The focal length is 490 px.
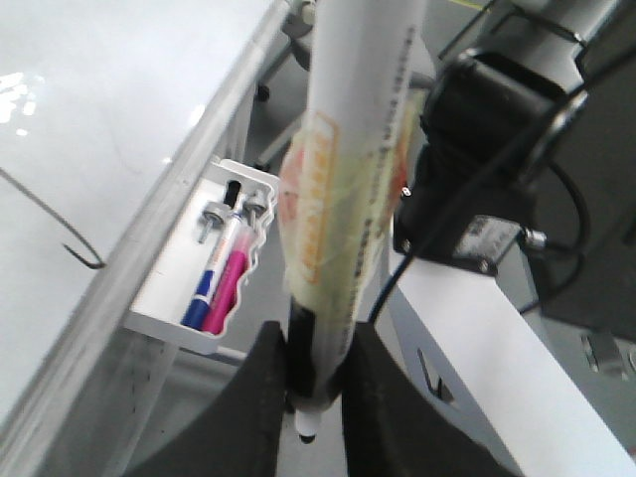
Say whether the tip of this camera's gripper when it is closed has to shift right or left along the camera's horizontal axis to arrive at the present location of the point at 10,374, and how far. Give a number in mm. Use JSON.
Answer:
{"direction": "left", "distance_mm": 109}

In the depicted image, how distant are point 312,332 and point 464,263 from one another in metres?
0.370

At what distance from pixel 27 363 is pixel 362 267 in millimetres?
157

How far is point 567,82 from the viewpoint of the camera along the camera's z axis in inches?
13.43

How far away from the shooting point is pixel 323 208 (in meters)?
0.077

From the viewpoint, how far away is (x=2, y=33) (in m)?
0.210

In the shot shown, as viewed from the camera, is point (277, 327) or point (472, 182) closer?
point (277, 327)

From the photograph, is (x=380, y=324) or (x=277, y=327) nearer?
(x=277, y=327)

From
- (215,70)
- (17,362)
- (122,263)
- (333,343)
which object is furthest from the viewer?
(215,70)

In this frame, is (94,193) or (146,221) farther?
(146,221)

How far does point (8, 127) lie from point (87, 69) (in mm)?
62

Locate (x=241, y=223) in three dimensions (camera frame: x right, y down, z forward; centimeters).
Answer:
(-7.8, 0.5, 50.0)

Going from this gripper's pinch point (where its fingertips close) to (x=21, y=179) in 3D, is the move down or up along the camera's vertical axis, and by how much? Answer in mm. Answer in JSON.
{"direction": "up", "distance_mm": 49}

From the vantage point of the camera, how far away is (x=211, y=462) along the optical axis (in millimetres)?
62

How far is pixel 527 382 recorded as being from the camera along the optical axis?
17.01 inches

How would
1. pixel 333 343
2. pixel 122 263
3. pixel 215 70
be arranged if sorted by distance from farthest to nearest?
pixel 215 70 > pixel 122 263 > pixel 333 343

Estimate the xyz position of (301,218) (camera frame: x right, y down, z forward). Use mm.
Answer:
(-3, 0, 84)

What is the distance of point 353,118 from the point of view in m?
0.066

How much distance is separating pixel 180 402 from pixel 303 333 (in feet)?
3.691

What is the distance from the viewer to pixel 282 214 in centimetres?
10.0

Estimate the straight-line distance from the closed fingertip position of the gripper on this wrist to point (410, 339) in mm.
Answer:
342

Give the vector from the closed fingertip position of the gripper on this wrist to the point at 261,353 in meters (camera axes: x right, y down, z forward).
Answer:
(-0.011, -0.007, -0.022)

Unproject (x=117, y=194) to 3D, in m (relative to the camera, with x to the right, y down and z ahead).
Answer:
(-0.100, -0.012, 0.244)

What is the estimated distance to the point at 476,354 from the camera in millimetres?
426

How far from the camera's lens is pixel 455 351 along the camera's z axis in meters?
0.422

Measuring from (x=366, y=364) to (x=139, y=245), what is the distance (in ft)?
0.589
